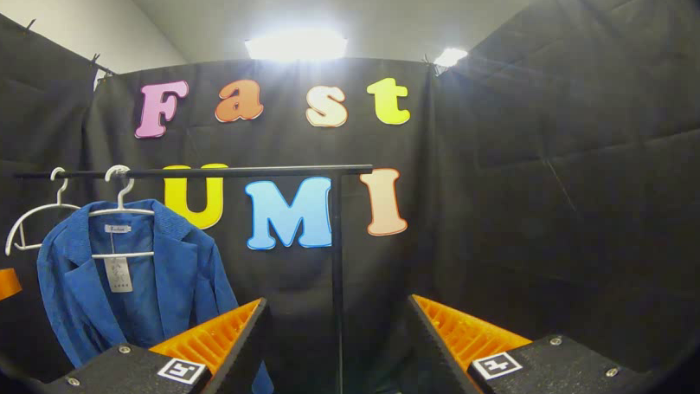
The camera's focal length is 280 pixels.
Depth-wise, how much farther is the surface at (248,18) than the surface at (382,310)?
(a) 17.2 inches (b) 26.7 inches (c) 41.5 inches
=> c
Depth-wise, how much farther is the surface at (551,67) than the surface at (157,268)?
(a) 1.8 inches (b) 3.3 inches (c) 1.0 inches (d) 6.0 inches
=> d
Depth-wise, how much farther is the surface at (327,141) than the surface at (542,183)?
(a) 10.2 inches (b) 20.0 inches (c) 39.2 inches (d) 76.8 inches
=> b
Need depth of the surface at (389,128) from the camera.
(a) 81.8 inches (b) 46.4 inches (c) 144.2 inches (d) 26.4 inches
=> b
